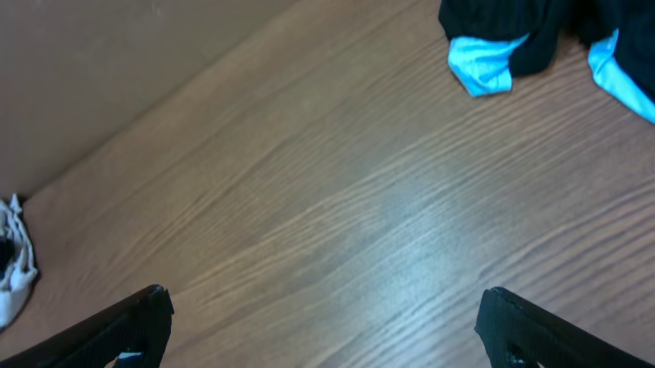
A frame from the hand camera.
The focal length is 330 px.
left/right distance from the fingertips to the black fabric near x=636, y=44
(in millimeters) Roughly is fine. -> Right by 315 mm.
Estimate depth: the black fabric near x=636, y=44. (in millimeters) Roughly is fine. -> 336 mm.
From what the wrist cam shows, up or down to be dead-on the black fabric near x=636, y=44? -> Up.
